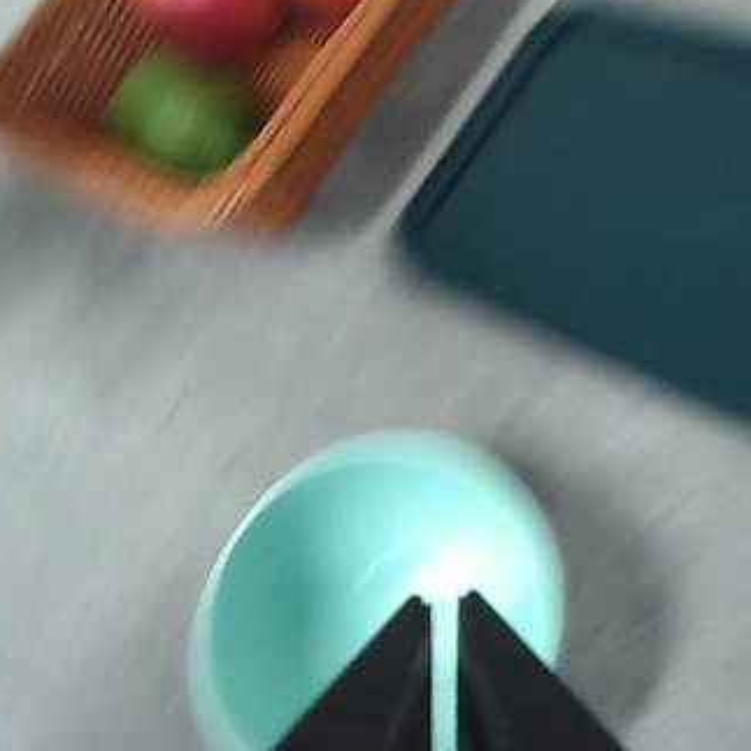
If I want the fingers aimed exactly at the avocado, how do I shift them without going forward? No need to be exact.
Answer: 0.12 metres left, 0.01 metres up.
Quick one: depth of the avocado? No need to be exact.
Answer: 0.48 metres.
